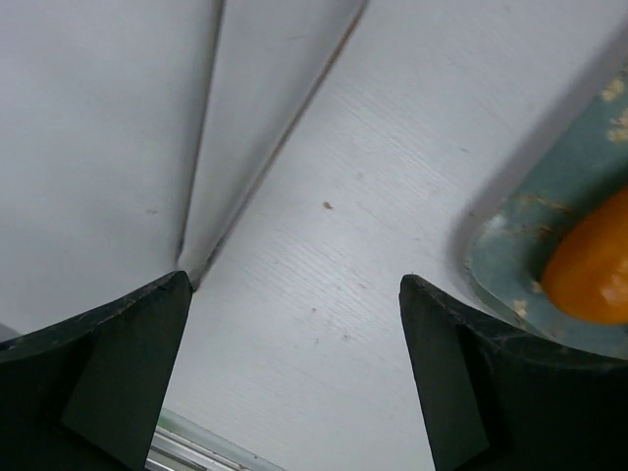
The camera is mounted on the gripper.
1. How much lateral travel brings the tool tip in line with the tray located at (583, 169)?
right by 20.0 cm
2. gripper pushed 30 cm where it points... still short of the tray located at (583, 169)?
nope
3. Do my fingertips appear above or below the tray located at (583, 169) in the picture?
below
